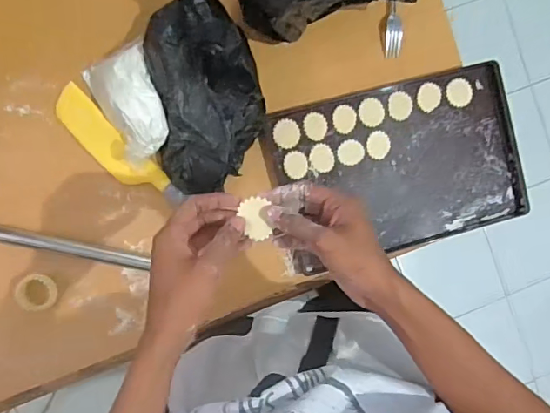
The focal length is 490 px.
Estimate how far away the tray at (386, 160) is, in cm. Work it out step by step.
Edge pixels: (272, 184), (512, 124)
Actual size ≈ 37.6 cm
Size in pixels = sqrt((512 - 272)^2 + (184 - 124)^2) = 247 px
Distance = focal length * actual size / size in pixels = 490 * 37.6 / 247 = 74.6 cm
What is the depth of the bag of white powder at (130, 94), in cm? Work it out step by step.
Edge pixels: (113, 53), (148, 160)
Actual size ≈ 15.4 cm
Size in pixels = sqrt((148 - 113)^2 + (160 - 53)^2) = 113 px
Distance = focal length * actual size / size in pixels = 490 * 15.4 / 113 = 66.8 cm
